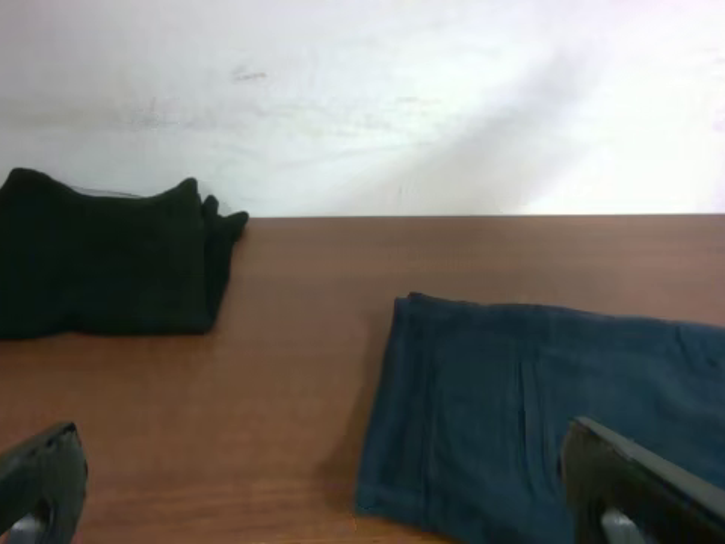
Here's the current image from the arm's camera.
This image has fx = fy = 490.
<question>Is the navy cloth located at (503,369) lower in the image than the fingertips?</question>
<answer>No.</answer>
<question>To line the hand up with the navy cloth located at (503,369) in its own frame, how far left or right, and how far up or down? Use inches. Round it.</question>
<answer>5 inches right, then 6 inches down.</answer>
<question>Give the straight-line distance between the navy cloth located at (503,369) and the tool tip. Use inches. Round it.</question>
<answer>Approximately 12 inches.</answer>
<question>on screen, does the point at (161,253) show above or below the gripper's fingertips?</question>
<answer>Above.</answer>
